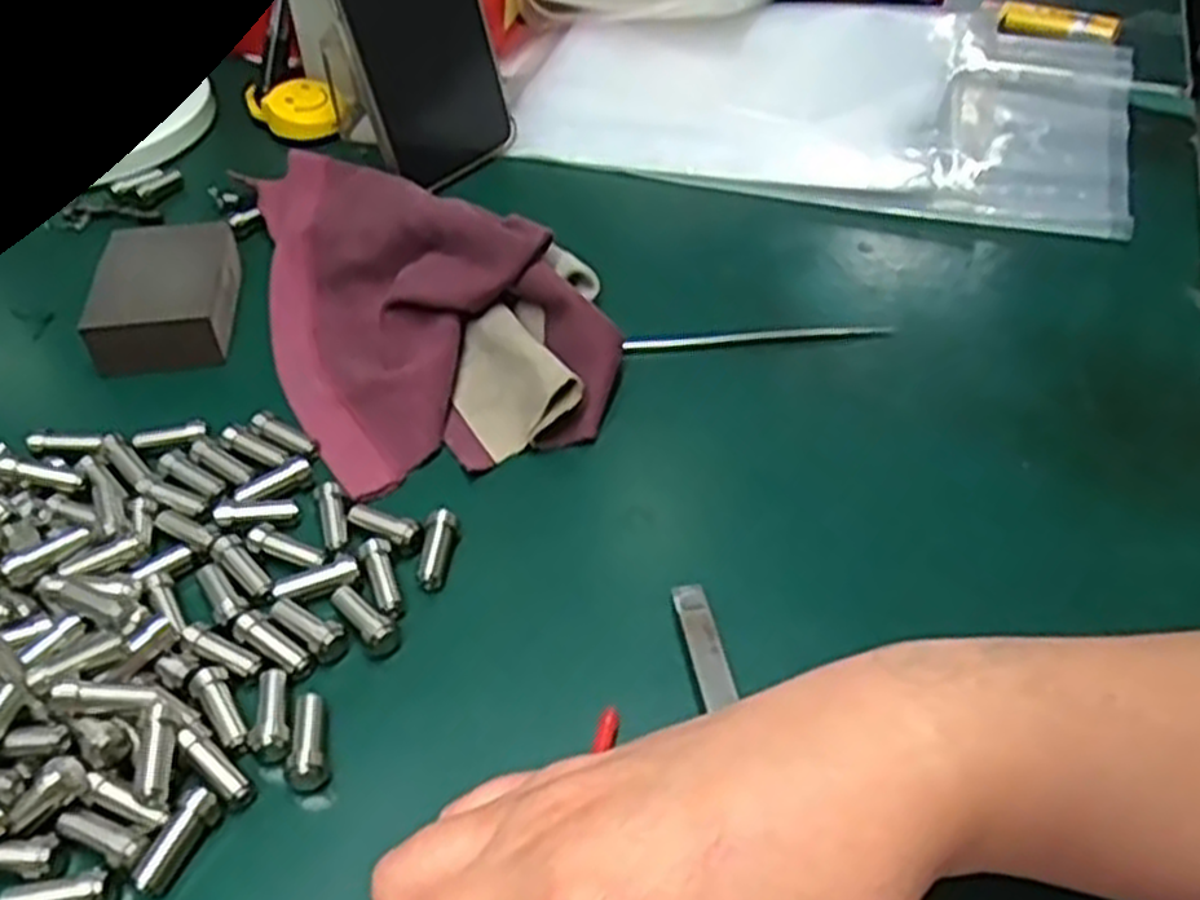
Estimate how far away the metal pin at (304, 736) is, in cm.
28.4
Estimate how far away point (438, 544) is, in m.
0.326
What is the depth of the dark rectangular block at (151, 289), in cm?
41.1
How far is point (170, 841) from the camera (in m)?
0.261
